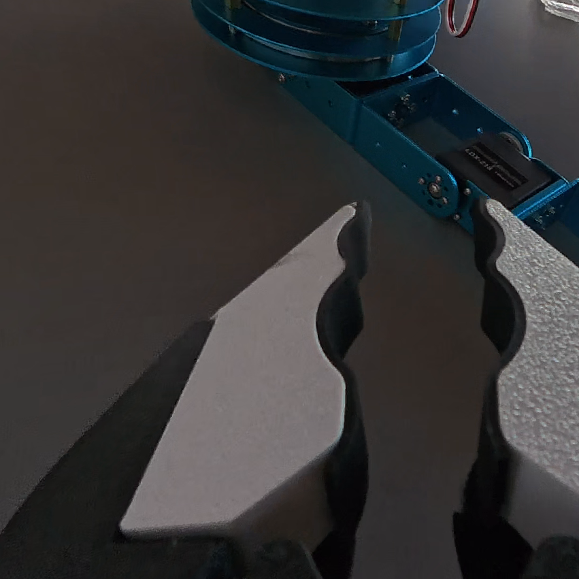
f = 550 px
### Who's closer to the camera, the surface at (377, 354) or the surface at (42, 171)?
the surface at (377, 354)

### Pick the nearer of the surface at (15, 207) and the surface at (559, 28).
the surface at (15, 207)

### How much distance separates the camera from the surface at (109, 171) in inches?
9.3 inches

### Is the surface at (318, 3) more distant from the camera than 4 inches? Yes or no?
yes

